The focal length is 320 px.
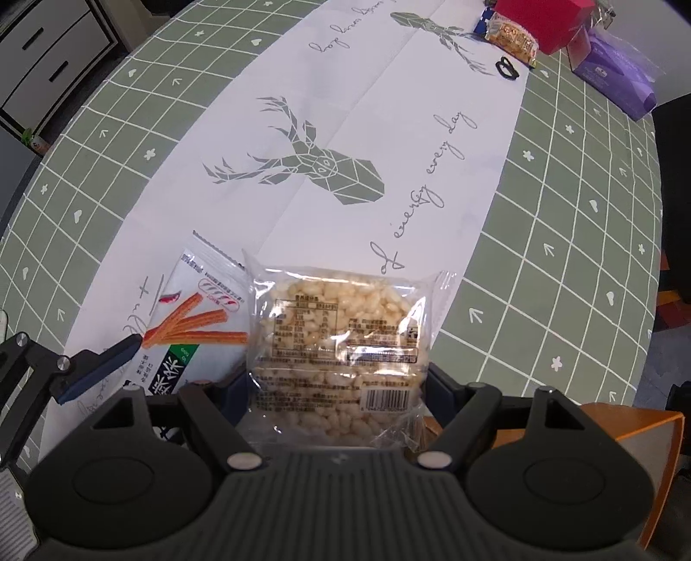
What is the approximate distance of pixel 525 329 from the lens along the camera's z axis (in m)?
0.249

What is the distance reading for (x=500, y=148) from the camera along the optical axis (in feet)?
0.914

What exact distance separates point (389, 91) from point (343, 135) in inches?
3.15

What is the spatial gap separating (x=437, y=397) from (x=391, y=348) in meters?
0.027

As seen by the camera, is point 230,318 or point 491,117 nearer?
point 230,318

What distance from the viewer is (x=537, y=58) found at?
12.38 inches

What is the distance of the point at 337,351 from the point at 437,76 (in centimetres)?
33.1

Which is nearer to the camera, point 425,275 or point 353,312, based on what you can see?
point 353,312

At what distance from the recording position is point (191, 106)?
27.8 cm

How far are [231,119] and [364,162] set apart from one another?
0.461ft

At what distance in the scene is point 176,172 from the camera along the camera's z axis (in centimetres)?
26.4

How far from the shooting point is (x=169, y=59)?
0.293 m

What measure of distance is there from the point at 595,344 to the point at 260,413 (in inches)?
12.39

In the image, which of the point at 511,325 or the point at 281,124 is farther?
the point at 281,124

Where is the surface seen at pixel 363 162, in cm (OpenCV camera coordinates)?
(2.0, -11.4, 26.9)

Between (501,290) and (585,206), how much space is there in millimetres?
163

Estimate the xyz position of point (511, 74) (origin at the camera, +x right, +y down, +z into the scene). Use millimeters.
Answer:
(218, -278, 301)

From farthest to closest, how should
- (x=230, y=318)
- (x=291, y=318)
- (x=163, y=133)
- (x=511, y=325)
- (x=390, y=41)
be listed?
(x=390, y=41)
(x=163, y=133)
(x=511, y=325)
(x=230, y=318)
(x=291, y=318)

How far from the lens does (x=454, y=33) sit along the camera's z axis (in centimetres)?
31.0

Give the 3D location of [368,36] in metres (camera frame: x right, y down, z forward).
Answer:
(0.033, -0.309, 0.302)

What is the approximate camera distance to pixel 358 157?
0.269m

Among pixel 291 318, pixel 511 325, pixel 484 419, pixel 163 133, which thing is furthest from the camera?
pixel 163 133

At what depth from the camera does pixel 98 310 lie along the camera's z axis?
0.786ft
